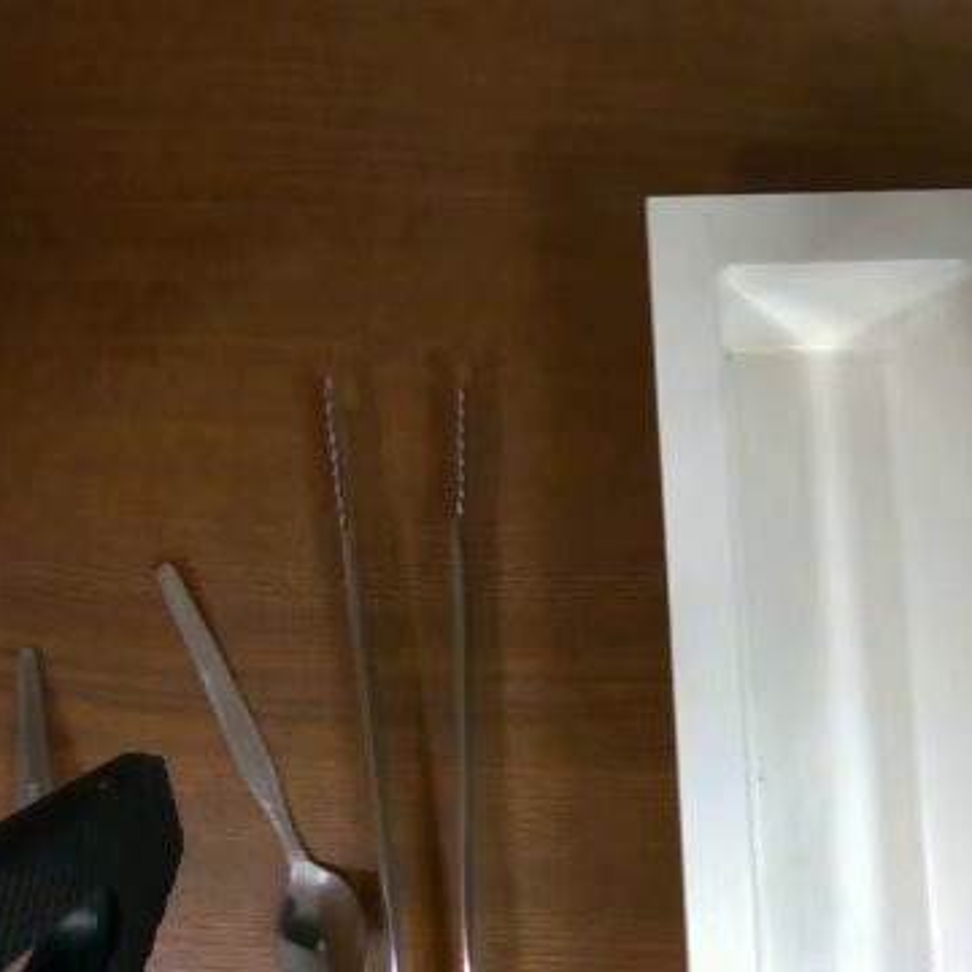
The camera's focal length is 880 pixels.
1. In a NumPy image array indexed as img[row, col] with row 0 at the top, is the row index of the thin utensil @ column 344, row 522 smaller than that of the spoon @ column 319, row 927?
yes
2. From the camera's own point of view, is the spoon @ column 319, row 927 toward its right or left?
left
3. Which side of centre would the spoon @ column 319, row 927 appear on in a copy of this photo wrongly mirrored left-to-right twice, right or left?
left
